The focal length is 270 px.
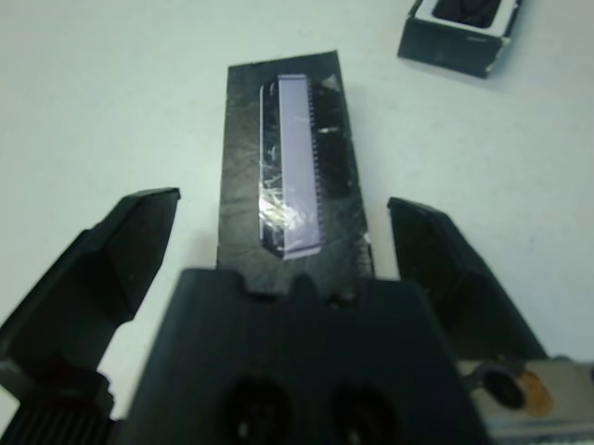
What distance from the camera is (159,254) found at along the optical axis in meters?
0.10

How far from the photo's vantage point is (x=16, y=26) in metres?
0.24

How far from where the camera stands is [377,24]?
0.17m

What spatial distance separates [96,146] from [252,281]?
0.497 feet

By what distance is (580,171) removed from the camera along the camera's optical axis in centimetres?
12.3

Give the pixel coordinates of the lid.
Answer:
(290,167)

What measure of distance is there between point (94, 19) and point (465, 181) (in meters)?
0.30

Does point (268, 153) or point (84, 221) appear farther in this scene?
point (84, 221)

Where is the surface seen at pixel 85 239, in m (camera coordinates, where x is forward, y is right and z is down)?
(0.072, -0.052, 0.004)

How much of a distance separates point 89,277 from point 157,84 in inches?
6.37

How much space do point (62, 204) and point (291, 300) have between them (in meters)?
0.17

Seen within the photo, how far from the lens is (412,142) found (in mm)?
139

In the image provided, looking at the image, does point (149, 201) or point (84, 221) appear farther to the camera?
point (84, 221)

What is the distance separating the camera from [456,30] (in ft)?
0.45

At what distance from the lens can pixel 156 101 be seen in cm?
17.8

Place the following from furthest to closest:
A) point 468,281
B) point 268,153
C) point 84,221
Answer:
point 84,221 > point 268,153 > point 468,281

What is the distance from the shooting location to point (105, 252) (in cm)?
7.1

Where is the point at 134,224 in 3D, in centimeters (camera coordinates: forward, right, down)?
(8.4, -4.6, 0.0)
